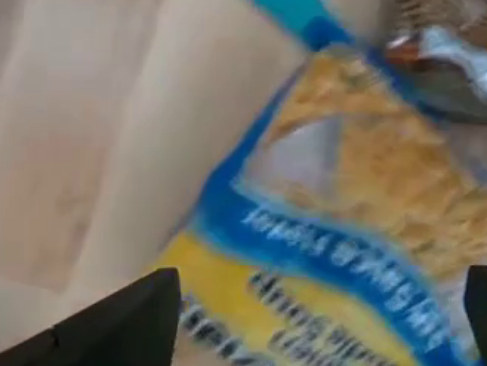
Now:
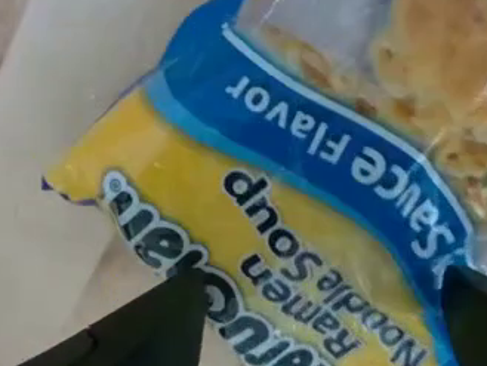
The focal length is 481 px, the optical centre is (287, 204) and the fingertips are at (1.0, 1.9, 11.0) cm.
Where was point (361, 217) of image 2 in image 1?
[345, 288]
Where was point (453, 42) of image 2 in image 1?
[379, 165]
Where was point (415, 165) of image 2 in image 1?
[374, 246]
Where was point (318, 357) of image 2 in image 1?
out of view
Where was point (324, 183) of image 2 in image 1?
[315, 270]
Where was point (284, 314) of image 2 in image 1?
out of view
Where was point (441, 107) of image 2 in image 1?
[383, 206]
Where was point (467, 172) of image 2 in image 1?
[412, 244]
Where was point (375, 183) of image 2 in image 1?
[349, 264]
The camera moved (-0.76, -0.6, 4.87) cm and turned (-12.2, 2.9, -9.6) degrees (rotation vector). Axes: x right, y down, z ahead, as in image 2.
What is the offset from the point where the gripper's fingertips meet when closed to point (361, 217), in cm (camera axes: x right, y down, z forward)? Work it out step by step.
In image 1: (345, 288)
Lens distortion: small
Without the rotation = (345, 288) rotated by (12.2, -2.9, 9.6) degrees = (314, 191)
Parallax in x = 314 - 361 = -47 px
Pixels from centre = 314 - 287 = 27 px
Depth = (focal length · move right - pixels from centre · move ahead) / parallax = (481 · (-0.76) - 27 · 4.87) / (-47) = (-365.56 - 131.49) / (-47) = -497.05 / (-47) = 10.6 cm
Right of the camera = (x - centre x) · depth / focal length = (361 - 287) · 10.6 / 481 = 1.6 cm
Down from the camera = (y - centre y) · depth / focal length = (217 - 204) · 10.6 / 481 = 0.3 cm
Offset = (right, down, depth) - fingertips = (1.6, 0.3, 10.6) - (1.0, 1.9, 11.0) = (0.6, -1.6, -0.4) cm
Would the fingertips close on that exact spot? maybe
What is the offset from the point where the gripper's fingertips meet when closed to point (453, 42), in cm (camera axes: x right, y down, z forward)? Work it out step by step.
In image 1: (379, 165)
Lens distortion: small
Without the rotation = (379, 165) rotated by (12.2, -2.9, 9.6) degrees = (371, 74)
Parallax in x = 371 - 453 = -82 px
Pixels from centre = 371 - 287 = 84 px
Depth = (focal length · move right - pixels from centre · move ahead) / parallax = (481 · (-0.76) - 84 · 4.87) / (-82) = (-365.56 - 409.08) / (-82) = -774.64 / (-82) = 9.4 cm
Right of the camera = (x - centre x) · depth / focal length = (453 - 287) · 9.4 / 481 = 3.2 cm
Down from the camera = (y - centre y) · depth / focal length = (42 - 204) · 9.4 / 481 = -3.2 cm
Offset = (right, down, depth) - fingertips = (3.2, -3.2, 9.4) - (1.0, 1.9, 11.0) = (2.2, -5.1, -1.6) cm
Would the fingertips close on that exact spot? no
